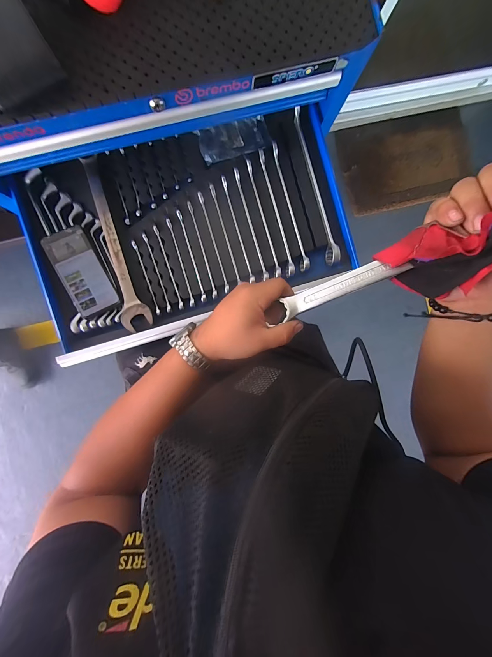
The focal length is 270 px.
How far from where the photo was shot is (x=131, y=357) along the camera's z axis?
1.747ft

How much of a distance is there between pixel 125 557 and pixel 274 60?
0.57m

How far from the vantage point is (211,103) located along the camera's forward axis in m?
0.40

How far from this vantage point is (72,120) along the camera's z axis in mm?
361

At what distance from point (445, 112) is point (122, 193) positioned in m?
1.69

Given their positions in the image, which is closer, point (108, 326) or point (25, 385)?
point (108, 326)

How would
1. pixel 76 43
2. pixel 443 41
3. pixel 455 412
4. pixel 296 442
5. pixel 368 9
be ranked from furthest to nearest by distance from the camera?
pixel 443 41
pixel 368 9
pixel 76 43
pixel 455 412
pixel 296 442

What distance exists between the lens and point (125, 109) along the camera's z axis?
367 mm

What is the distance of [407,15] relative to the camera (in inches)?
44.63

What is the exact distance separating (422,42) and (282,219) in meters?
1.44

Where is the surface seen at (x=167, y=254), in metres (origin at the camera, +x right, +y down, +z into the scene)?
(-0.153, -0.143, 0.514)

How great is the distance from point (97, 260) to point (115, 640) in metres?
0.50

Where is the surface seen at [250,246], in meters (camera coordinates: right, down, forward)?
(0.010, -0.163, 0.526)

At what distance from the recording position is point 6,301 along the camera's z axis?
1.28 meters

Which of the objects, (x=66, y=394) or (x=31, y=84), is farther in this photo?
(x=66, y=394)

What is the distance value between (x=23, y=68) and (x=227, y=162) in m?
0.30

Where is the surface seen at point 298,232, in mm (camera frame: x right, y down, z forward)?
(105, -193, 533)

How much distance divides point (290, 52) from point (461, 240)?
0.36 meters

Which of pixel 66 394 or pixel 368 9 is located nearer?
pixel 368 9

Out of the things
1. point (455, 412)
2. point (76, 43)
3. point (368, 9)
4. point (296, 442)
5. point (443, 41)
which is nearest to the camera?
point (296, 442)

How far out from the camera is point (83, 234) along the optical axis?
1.601ft

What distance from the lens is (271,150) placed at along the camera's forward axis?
0.51 meters

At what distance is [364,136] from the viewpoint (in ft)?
4.45
